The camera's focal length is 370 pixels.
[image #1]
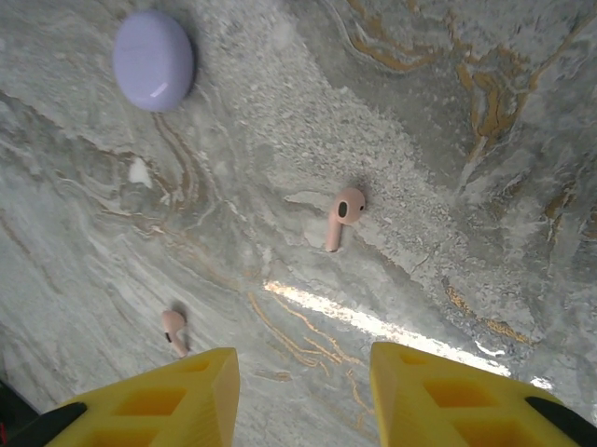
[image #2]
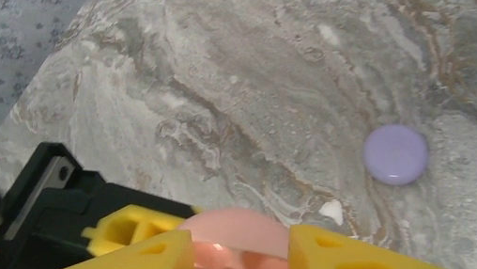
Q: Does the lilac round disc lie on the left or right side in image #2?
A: right
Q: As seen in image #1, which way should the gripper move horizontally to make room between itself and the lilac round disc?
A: right
